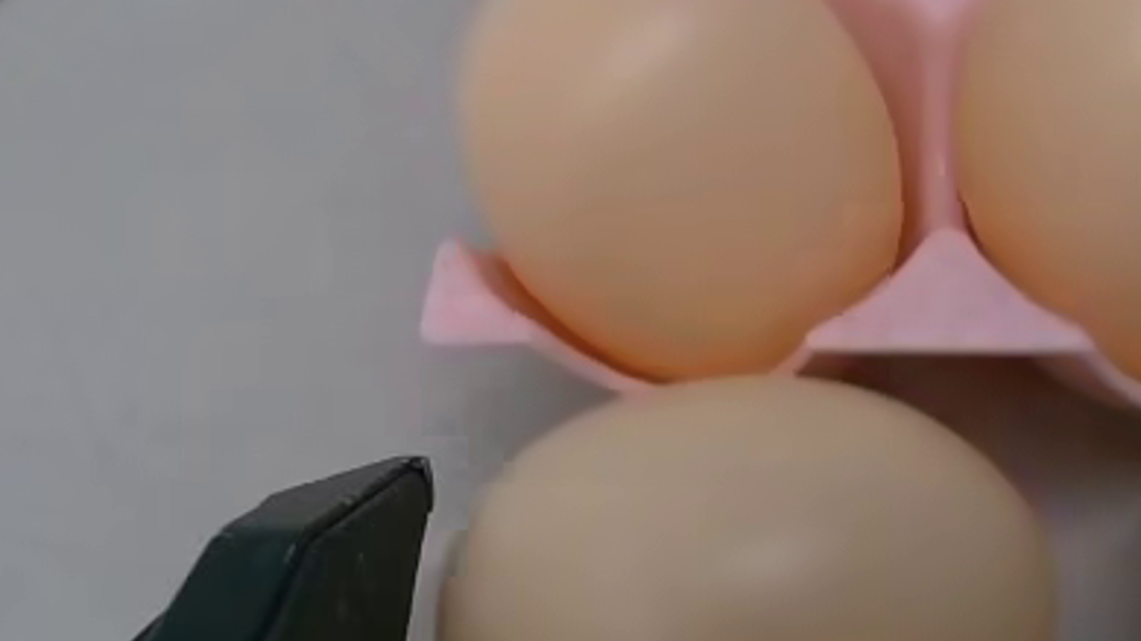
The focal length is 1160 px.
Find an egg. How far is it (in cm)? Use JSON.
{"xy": [744, 619], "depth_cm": 7.5}
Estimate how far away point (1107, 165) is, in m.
0.084
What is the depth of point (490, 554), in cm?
8.3
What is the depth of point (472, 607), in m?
0.083
